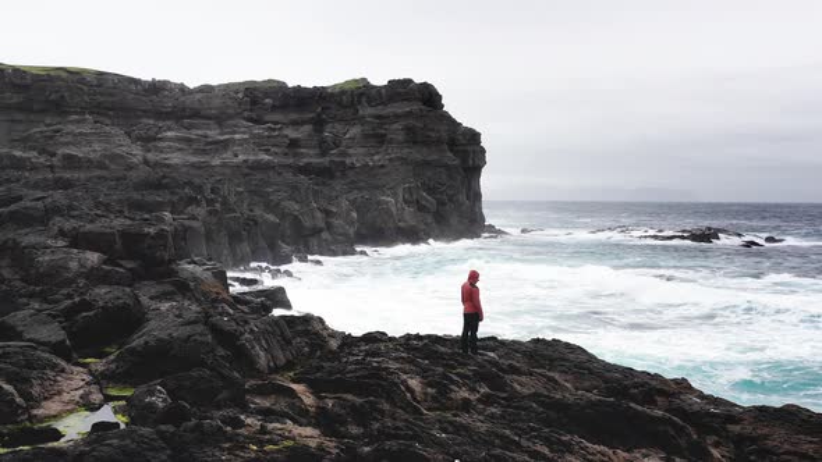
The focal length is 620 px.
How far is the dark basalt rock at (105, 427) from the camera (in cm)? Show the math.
Edges: (90, 428), (120, 424)
Actual size ≈ 40.2 cm
Apparent size = √((120 − 90)² + (428 − 424)²) = 30 px
Distance = focal length × actual size ÷ apparent size = 620 × 40.2 ÷ 30 = 830.8 cm
